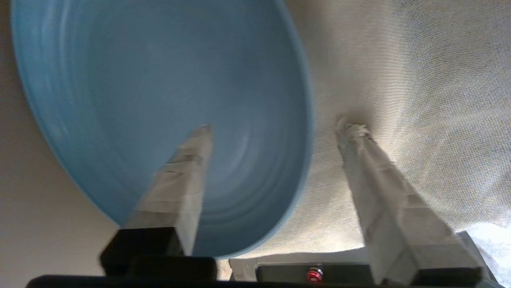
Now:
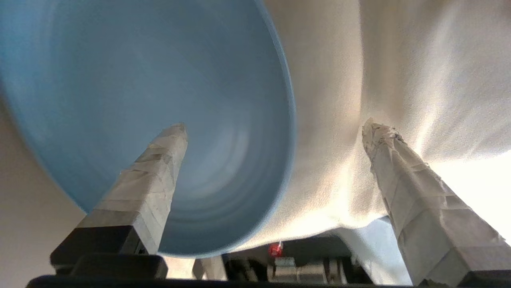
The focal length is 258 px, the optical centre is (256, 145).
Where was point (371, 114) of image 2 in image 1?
moved
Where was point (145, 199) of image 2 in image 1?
on the gripper
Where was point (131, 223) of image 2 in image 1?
on the gripper
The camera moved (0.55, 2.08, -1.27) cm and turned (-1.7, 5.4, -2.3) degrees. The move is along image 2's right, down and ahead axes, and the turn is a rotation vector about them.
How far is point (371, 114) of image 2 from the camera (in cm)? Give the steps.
Same point in image 1: it moved, so can't triangulate
Estimated depth ~ 11.9 cm
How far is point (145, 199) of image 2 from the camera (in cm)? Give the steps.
Same point in image 1: it moves with the camera, so can't triangulate
Estimated depth ~ 8.3 cm
